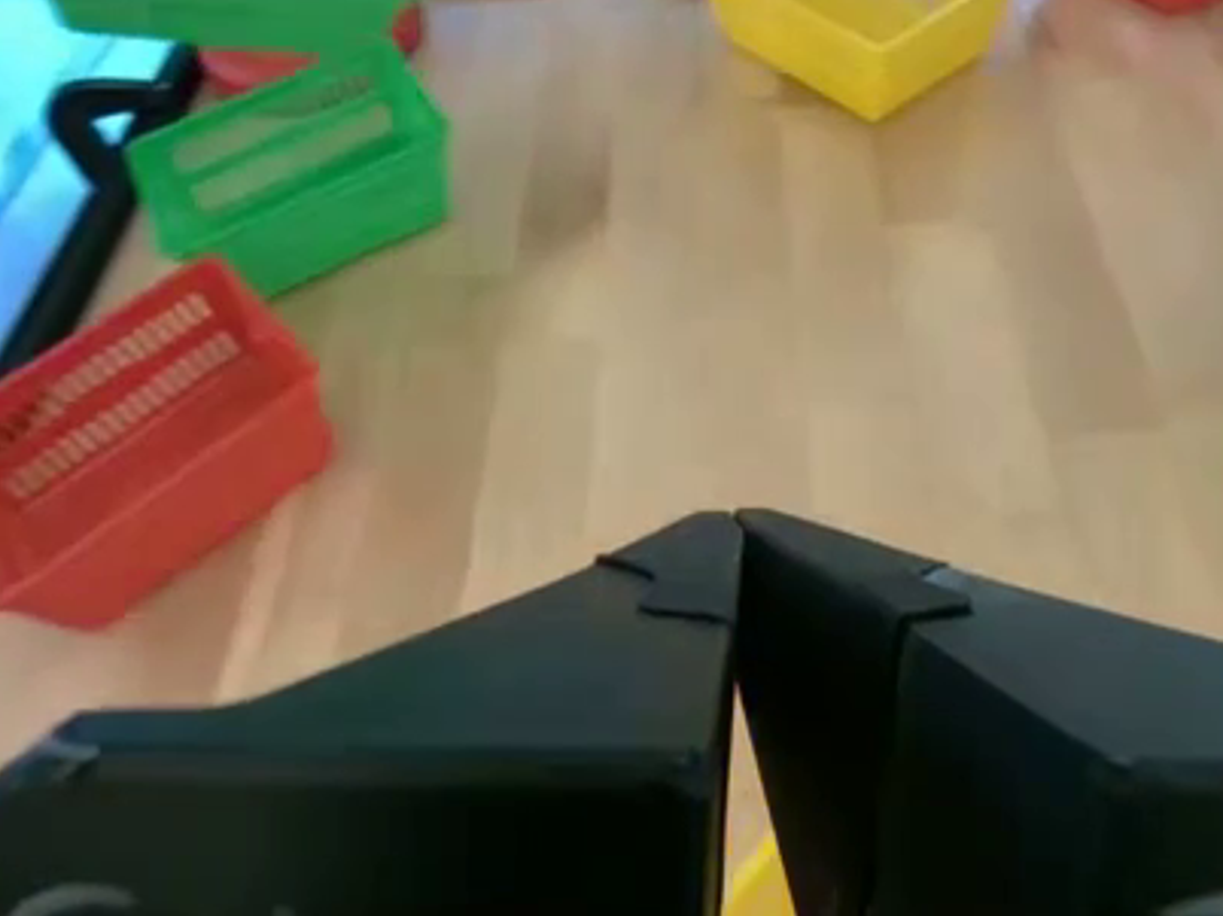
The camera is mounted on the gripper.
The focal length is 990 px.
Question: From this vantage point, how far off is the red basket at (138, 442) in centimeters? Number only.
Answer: 47.1

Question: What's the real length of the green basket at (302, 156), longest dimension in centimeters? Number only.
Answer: 16.4

